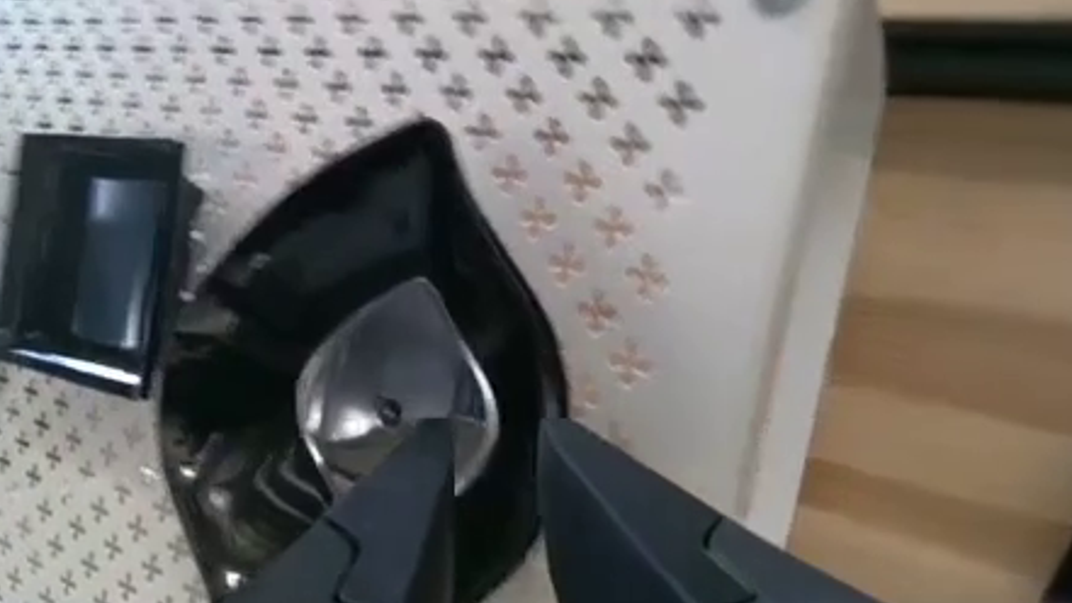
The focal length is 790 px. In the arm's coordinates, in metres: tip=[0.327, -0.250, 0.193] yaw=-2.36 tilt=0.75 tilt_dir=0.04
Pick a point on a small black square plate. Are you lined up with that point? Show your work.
Small black square plate: pixel (105, 193)
Going straight down, the gripper lands at: (784, 420)
Gap right in the picture ≈ -0.126 m
Gap up in the picture ≈ 0.059 m
Picture right, in the arm's axes = (cos(yaw), sin(yaw)) = (cos(-2.36), sin(-2.36)) = (-0.710, -0.704)
Picture up, in the arm's axes = (-sin(yaw), cos(yaw)) = (0.704, -0.710)
Move = gap right × picture right + gap up × picture up = -0.126 × (-0.710, -0.704) + 0.059 × (0.704, -0.710) = (0.131, 0.047) m
Target = tip + move = (0.327, -0.250) + (0.131, 0.047) = (0.458, -0.203) m
Distance to move = √(0.131² + 0.047²) = 0.139 m
Lined up (within 0.02 m)? 0.139 ≥ 0.02, so no
